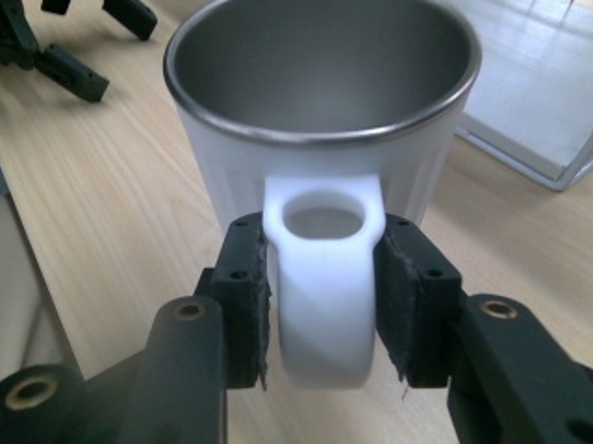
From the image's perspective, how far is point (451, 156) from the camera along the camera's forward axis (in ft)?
0.727

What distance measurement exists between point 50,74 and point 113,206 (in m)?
0.110

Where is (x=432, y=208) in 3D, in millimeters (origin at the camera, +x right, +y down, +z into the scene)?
(67, -7, 201)

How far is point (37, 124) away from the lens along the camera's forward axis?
0.860ft

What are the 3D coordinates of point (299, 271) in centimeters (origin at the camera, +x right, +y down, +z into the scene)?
(0.0, 1.0, 8.0)

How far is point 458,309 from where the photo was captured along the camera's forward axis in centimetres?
7.3

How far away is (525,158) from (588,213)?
38 mm

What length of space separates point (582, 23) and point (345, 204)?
281mm

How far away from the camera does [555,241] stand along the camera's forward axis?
186 millimetres

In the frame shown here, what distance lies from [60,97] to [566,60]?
0.334 metres

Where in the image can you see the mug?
[214,174]

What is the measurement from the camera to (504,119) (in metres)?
0.217

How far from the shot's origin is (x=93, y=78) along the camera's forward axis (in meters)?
0.253

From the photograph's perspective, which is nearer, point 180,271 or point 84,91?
point 180,271

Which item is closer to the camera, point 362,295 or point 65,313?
point 362,295

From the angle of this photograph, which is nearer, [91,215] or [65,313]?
[65,313]

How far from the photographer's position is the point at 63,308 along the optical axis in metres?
0.177

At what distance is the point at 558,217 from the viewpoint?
0.635ft
